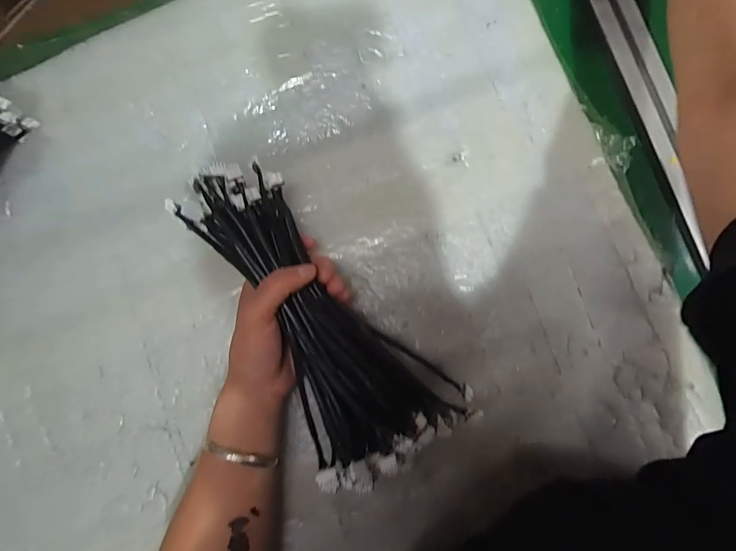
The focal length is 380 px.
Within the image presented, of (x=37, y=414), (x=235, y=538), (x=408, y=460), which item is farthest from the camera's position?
(x=37, y=414)

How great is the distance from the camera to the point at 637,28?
34.3 cm

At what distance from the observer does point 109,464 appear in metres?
0.333

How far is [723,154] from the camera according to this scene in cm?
19.7

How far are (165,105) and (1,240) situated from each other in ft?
0.614

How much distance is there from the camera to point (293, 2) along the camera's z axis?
1.177 ft

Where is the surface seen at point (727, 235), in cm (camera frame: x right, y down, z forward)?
(18.0, -2.0, 18.2)

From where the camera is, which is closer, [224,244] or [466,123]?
[224,244]

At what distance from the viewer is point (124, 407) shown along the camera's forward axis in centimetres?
32.9

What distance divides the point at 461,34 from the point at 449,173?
13.2 centimetres

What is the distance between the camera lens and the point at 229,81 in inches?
13.86

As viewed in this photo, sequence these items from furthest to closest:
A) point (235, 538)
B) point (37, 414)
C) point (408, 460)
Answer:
point (37, 414) > point (408, 460) > point (235, 538)

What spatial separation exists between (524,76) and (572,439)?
32.5 cm

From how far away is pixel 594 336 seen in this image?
32.2cm

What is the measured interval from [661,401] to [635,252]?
5.13 inches

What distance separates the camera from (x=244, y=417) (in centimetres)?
28.4

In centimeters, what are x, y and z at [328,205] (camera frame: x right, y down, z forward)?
(-3.5, -6.2, 33.5)

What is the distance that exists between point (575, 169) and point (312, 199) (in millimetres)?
238

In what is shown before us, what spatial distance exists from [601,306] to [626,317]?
2.4 cm

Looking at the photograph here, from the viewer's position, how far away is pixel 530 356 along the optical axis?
32.5 centimetres

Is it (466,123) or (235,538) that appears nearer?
(235,538)

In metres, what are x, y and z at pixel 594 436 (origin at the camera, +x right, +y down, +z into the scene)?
(0.192, 0.136, 0.316)

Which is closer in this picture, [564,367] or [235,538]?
[235,538]
